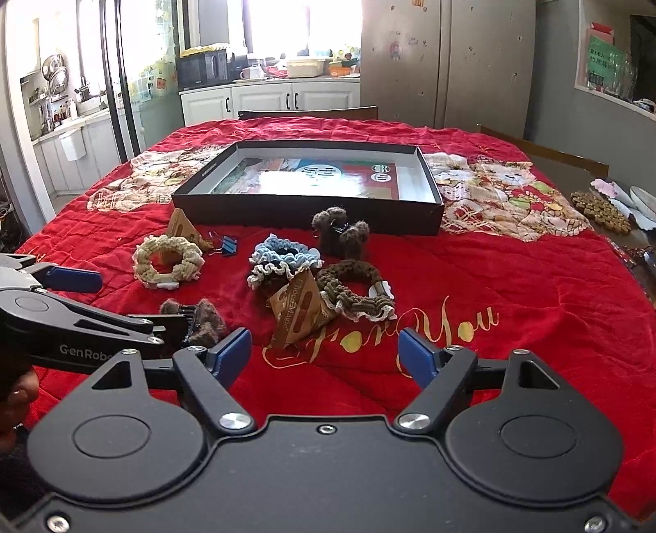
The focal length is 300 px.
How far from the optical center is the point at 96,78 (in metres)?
2.188

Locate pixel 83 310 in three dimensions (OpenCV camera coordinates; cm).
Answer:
(-12.2, 2.6, 11.6)

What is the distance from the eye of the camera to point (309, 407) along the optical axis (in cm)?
17.5

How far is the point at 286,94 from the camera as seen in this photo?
176.6cm

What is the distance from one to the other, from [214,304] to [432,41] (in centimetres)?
152.0

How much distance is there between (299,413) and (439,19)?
161.1 centimetres

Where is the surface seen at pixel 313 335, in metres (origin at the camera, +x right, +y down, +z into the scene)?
(-0.009, 0.055, 0.215)

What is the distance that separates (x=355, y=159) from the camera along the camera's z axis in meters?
0.482

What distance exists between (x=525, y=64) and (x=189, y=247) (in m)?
1.688

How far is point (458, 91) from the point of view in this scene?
125.0 cm

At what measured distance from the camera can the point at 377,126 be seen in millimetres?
678

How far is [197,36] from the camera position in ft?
6.058

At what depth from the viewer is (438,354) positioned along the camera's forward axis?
96mm

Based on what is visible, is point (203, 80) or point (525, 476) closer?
point (525, 476)

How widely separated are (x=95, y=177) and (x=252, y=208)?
291.0cm

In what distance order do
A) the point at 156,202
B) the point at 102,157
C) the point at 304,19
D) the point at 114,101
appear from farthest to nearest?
the point at 102,157
the point at 304,19
the point at 114,101
the point at 156,202

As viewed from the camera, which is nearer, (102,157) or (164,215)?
(164,215)

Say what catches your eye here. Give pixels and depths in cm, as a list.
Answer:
- counter [533, 308]: 22.8 cm
